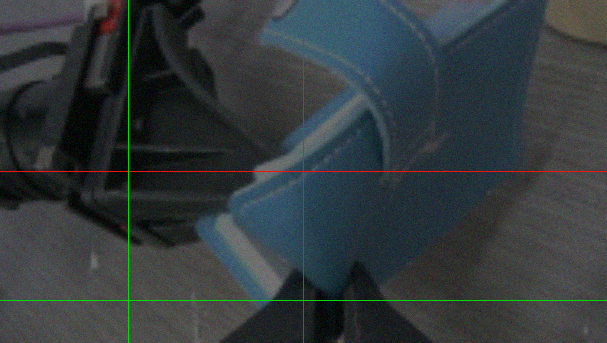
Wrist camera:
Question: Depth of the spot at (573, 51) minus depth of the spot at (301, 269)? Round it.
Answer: 10 cm

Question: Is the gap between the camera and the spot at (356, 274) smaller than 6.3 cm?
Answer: No

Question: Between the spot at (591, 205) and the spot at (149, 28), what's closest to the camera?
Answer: The spot at (591, 205)

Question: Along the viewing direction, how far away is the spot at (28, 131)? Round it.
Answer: 22 cm

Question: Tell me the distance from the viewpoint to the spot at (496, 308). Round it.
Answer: 20 cm

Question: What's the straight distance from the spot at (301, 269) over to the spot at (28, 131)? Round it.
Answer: 17 cm

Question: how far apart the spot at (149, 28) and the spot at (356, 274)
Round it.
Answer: 16 cm

